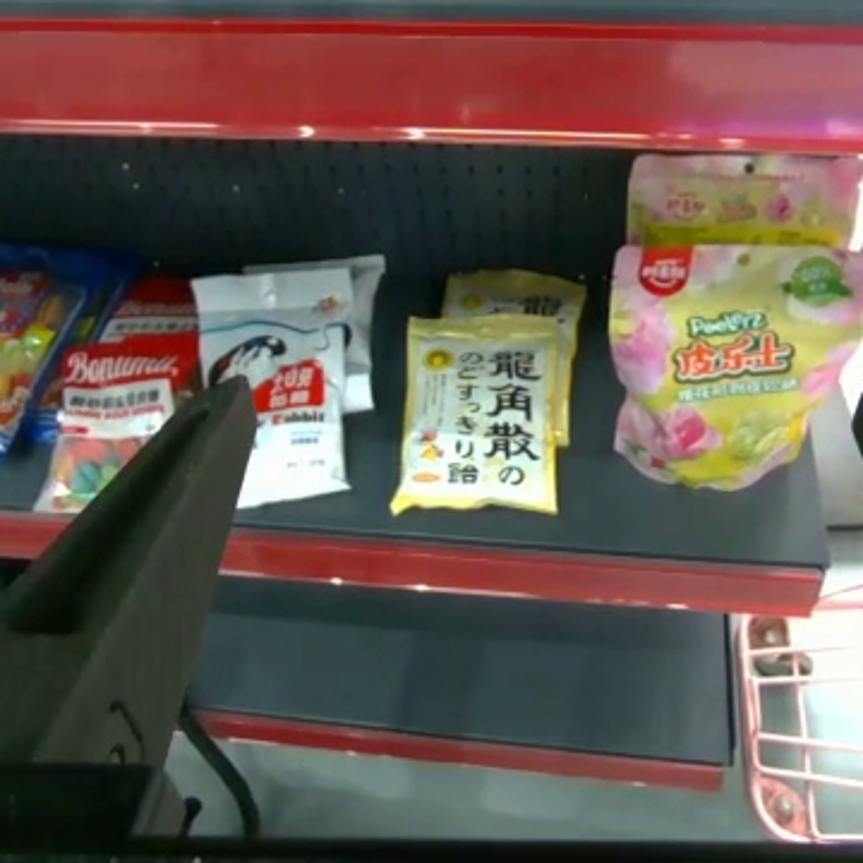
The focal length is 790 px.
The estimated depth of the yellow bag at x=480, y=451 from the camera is 63.9 cm.
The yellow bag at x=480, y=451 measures 12.0 cm across.
